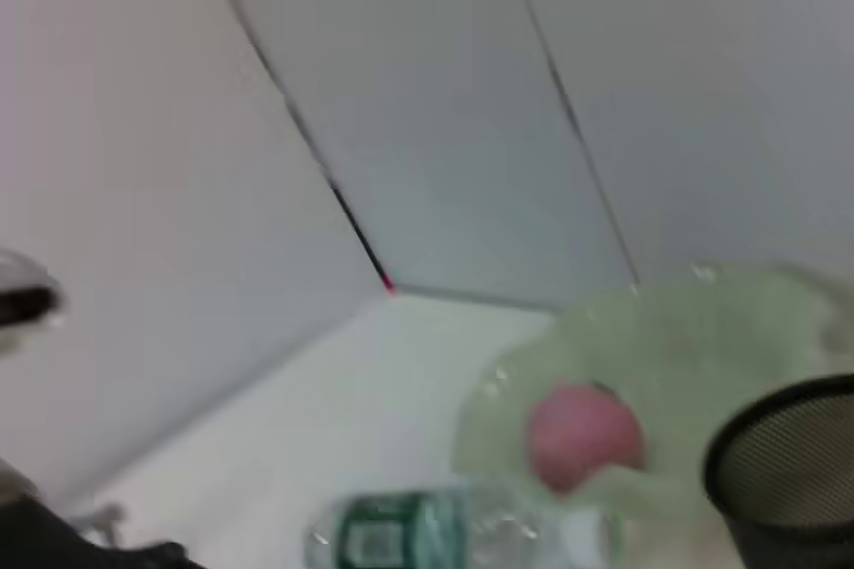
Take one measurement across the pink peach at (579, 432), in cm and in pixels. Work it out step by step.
Actual span ~ 6.3 cm
Opposite edges: (528, 452), (633, 413)
Apparent span = sqrt((633 - 528)**2 + (452 - 413)**2) = 112 px
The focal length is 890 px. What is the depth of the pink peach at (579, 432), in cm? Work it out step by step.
Depth = focal length * actual span / apparent span = 890 * 6.3 / 112 = 50.1 cm
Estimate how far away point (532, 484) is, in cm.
47.6
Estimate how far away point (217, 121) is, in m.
0.849
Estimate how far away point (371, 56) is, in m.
0.724
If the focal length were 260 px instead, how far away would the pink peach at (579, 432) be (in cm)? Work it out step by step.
Depth = focal length * actual span / apparent span = 260 * 6.3 / 112 = 14.6 cm
